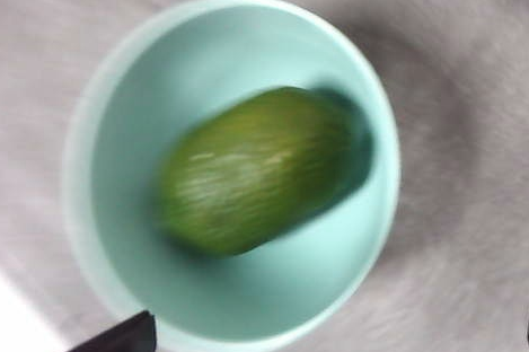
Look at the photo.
Q: Lateral offset direction of the bowl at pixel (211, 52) relative to the TCP: left or right? Reply in plain English.
A: For alignment with the bowl, the direction of travel is left.
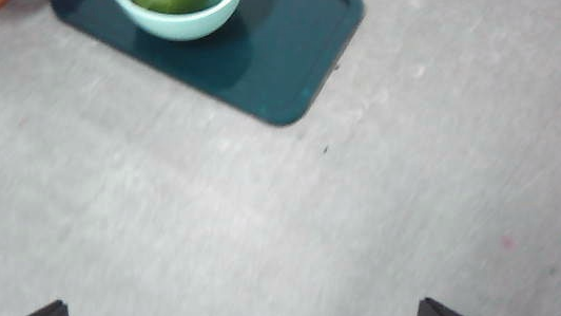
Q: Lateral offset direction of the dark tray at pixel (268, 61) relative to the TCP: left or right? Reply in plain English.
A: For alignment with the dark tray, the direction of travel is right.
